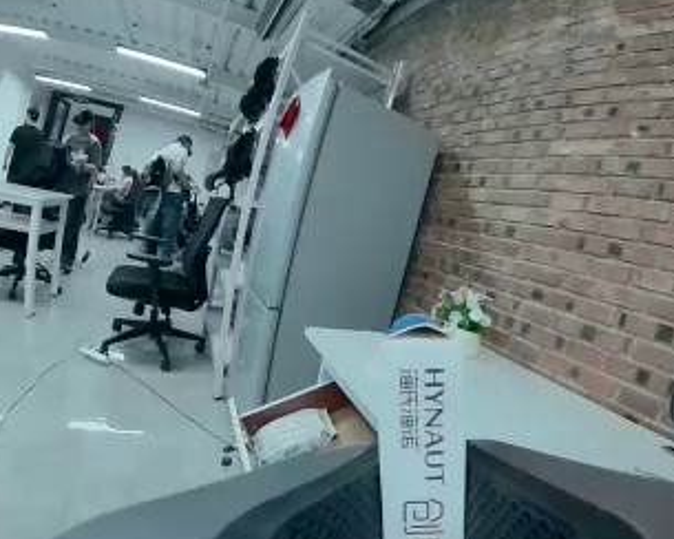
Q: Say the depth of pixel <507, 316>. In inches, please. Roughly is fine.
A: 38in
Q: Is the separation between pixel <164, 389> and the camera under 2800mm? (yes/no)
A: Yes
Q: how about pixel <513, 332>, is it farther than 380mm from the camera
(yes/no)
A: Yes
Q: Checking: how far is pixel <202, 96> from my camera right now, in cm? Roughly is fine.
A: 438cm
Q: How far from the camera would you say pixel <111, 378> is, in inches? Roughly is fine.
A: 64in
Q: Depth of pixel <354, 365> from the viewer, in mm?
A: 691mm
